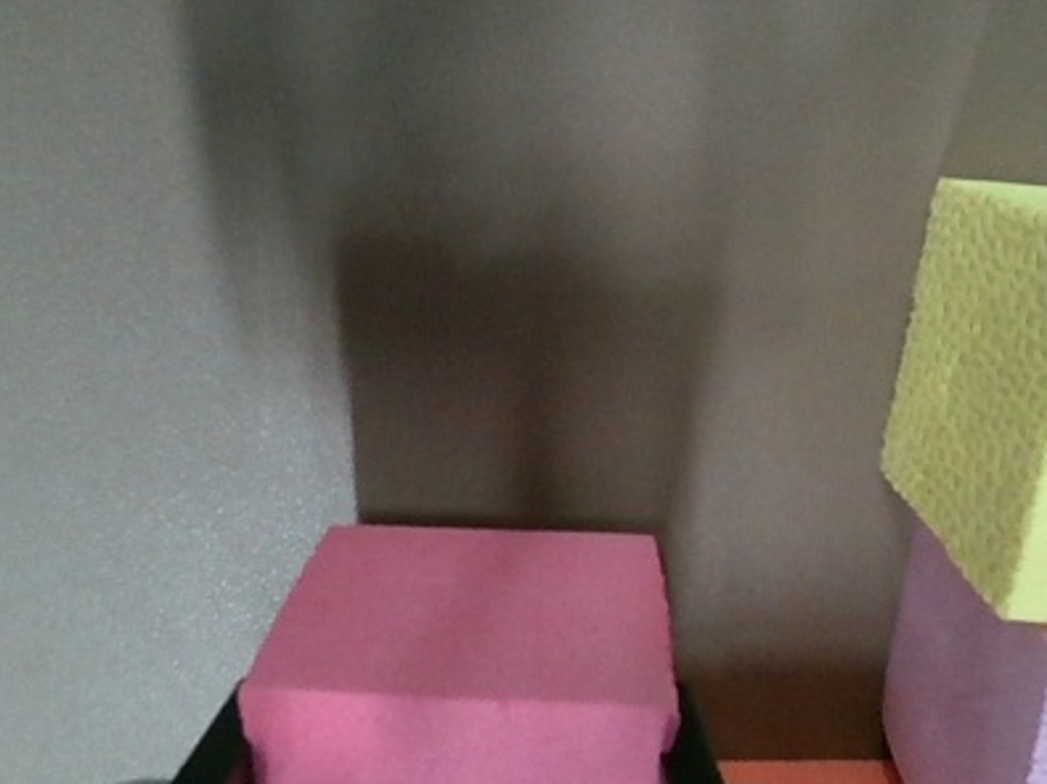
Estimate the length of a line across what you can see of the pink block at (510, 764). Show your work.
Real size ≈ 5.3 cm
Opposite edges: (258, 764), (658, 764)
Size in the image = 658 − 258 = 400 px
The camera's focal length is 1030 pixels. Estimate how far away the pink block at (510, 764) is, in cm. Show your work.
Distance from the camera = focal length × real size / size in the image = 1030 × 5.3 / 400 = 13.6 cm
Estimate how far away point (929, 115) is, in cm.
18.5
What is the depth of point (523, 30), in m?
0.176
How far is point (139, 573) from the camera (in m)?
0.204
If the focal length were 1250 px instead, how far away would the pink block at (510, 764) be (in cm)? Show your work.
Distance from the camera = focal length × real size / size in the image = 1250 × 5.3 / 400 = 16.6 cm
